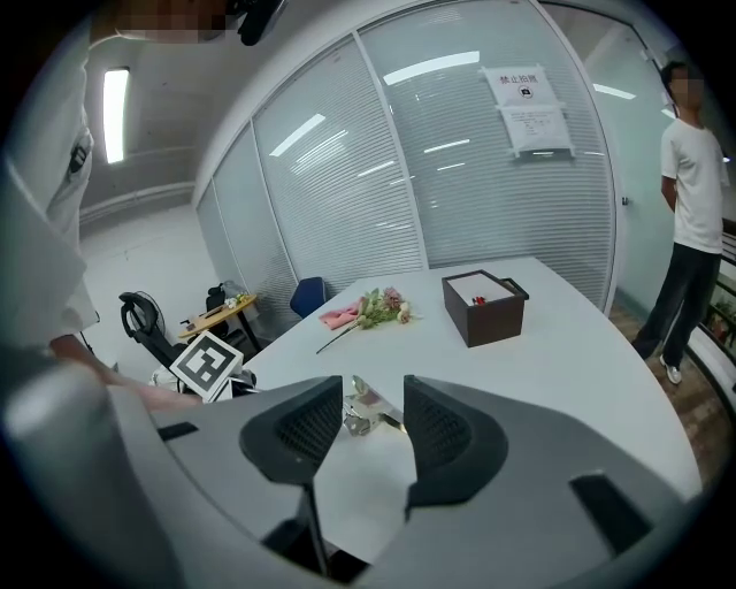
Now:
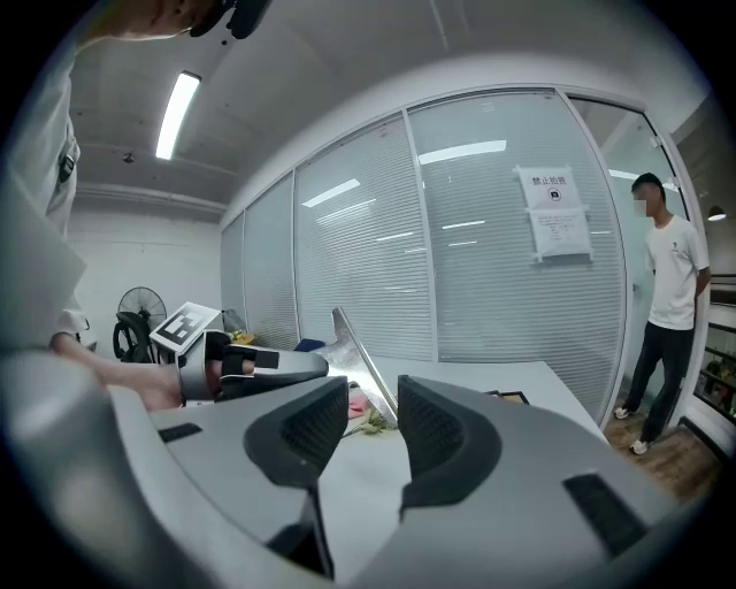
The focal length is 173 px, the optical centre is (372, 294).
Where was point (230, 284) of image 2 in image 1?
[220, 256]
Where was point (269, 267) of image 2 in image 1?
[251, 223]
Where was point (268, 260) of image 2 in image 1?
[248, 217]
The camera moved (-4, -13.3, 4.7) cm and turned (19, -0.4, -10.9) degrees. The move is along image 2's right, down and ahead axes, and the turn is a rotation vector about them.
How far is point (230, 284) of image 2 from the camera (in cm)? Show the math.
Match in image 1: (220, 256)
Lens distortion: too large to triangulate
Depth by eye ≈ 225.9 cm
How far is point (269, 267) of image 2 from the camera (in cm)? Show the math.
Match in image 1: (251, 223)
Lens distortion: too large to triangulate
Depth by eye ≈ 163.6 cm
